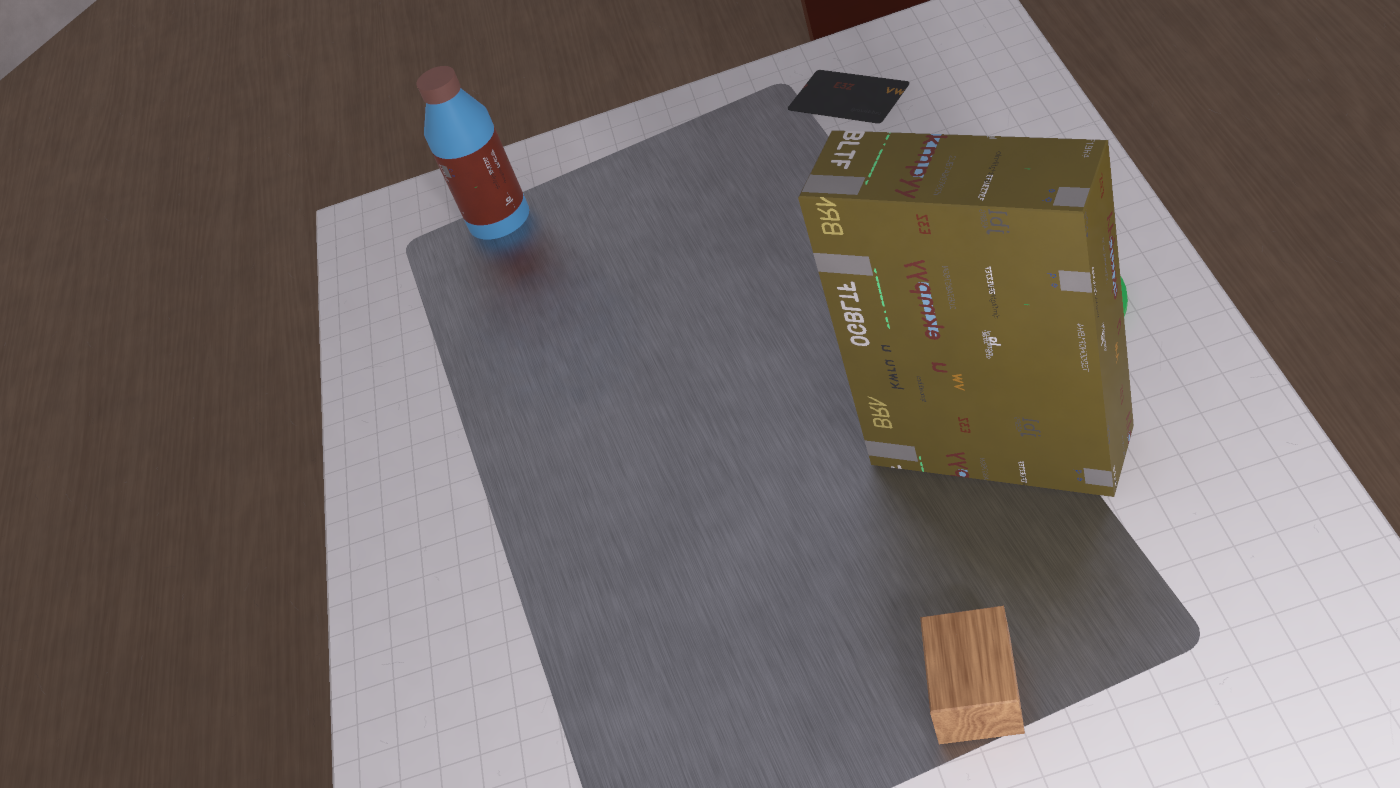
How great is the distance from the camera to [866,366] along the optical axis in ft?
2.971

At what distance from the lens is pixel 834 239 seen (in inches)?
32.93

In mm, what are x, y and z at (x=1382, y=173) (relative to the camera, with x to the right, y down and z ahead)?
(845, -273, 1927)

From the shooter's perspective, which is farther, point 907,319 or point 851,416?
point 851,416

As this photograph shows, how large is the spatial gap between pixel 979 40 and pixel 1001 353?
0.483 m

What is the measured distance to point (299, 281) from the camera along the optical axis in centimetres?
235.5

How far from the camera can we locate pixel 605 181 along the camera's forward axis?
4.112 ft

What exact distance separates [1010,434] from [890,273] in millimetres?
133

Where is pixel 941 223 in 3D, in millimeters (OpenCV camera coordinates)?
(124, -87, 798)

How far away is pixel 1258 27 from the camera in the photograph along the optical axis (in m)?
2.184

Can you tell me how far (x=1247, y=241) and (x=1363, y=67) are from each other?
0.365 metres

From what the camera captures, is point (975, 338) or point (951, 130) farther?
point (951, 130)

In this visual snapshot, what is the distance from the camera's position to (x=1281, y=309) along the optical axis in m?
1.817

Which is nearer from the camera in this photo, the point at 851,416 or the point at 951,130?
the point at 851,416

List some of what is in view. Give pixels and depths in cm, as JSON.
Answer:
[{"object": "block", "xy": [971, 675], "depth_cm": 81.5}, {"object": "card", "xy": [849, 96], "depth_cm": 124.6}]

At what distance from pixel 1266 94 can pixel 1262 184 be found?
18.5 cm

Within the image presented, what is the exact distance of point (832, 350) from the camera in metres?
1.055

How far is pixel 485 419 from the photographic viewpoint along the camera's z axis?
109.6cm
